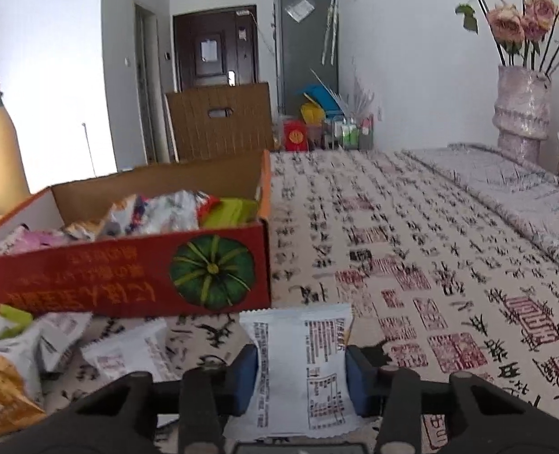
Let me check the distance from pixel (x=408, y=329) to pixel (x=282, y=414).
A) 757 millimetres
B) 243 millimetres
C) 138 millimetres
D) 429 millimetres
C
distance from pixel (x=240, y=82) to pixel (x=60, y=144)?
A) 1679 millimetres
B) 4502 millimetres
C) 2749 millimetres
C
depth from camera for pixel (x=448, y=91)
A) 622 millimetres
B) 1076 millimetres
B
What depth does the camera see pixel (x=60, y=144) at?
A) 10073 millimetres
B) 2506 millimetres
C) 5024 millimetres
B
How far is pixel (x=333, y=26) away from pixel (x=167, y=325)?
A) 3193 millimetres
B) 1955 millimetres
A
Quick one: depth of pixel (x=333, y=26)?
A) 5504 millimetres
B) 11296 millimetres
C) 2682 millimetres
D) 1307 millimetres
C
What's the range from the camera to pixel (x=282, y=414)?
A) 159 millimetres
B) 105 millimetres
B
